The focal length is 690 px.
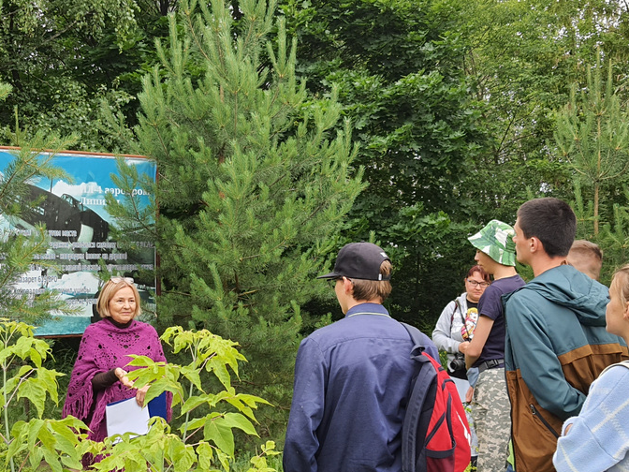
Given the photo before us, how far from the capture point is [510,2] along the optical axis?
19.7 m

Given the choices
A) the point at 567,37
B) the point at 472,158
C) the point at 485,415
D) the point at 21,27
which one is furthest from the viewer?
the point at 567,37

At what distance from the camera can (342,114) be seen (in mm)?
11075

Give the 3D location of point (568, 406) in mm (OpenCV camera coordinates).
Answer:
(968, 656, 2663)

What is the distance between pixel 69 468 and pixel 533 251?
2.09m

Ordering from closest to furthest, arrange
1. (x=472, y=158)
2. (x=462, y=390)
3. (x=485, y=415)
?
(x=485, y=415), (x=462, y=390), (x=472, y=158)

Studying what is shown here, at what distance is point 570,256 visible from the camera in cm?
388

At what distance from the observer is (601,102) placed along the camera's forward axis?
24.4 feet

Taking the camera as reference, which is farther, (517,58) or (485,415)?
(517,58)

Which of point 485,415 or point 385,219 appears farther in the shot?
point 385,219

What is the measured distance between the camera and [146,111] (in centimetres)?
623

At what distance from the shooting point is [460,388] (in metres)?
5.62

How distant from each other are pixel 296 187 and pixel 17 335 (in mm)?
2793

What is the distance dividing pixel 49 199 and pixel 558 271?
442cm

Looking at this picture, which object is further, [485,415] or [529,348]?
[485,415]

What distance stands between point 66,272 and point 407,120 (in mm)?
7377

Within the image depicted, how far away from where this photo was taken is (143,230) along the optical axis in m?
6.17

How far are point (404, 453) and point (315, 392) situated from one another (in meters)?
0.41

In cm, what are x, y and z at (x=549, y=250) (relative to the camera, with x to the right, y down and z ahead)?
(101, 7, 304)

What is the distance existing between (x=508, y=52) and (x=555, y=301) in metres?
15.6

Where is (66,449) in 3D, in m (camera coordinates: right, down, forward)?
(-0.66, 0.56, 1.74)

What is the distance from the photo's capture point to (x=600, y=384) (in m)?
2.16

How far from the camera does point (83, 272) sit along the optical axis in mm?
5930
